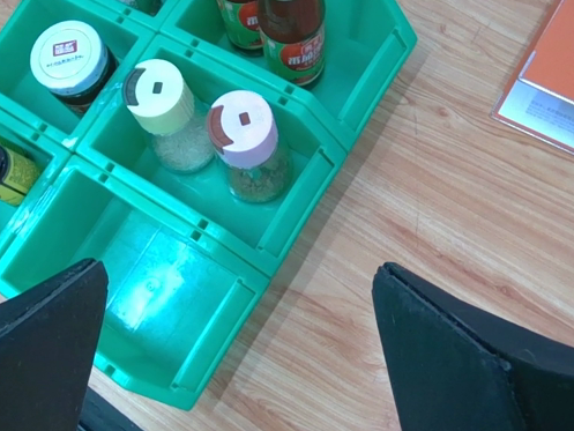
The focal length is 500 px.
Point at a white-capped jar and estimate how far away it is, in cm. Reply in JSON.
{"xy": [73, 61], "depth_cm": 39.1}
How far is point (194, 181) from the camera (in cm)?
45.5
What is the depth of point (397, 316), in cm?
12.5
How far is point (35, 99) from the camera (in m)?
0.501
